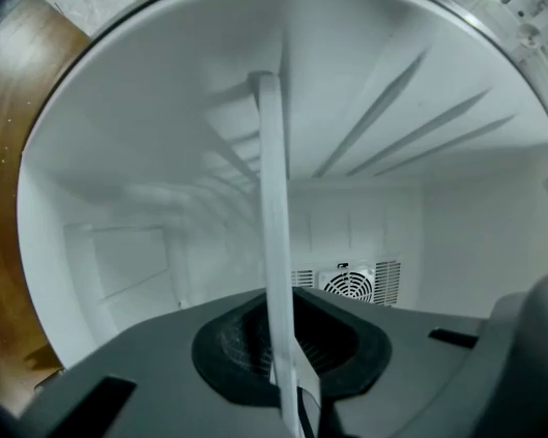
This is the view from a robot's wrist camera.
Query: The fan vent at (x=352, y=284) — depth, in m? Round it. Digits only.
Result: 0.21
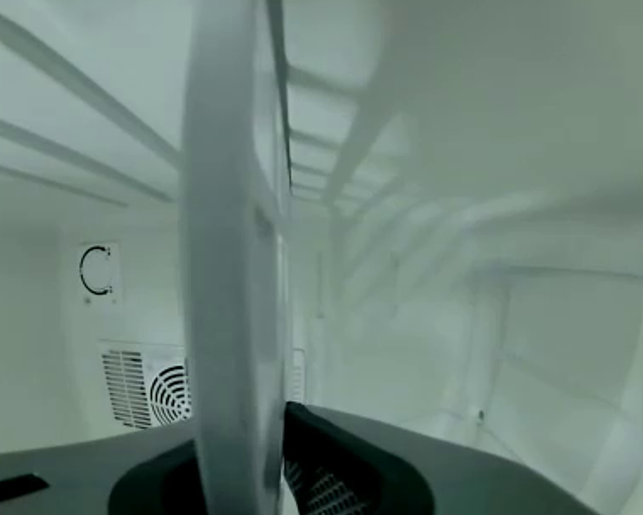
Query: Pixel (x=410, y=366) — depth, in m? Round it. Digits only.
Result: 0.20
